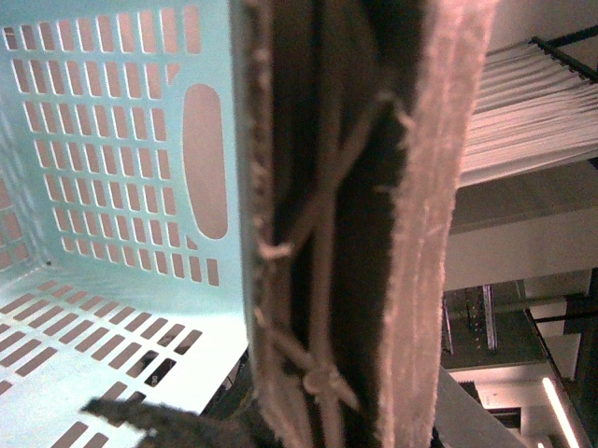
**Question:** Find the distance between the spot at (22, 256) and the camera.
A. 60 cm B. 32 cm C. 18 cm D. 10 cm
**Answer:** B.

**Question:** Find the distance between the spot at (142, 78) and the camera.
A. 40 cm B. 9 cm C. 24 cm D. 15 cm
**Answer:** C.

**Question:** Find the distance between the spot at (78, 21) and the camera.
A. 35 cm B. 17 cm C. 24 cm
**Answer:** C.

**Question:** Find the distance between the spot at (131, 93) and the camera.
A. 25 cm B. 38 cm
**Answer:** A.

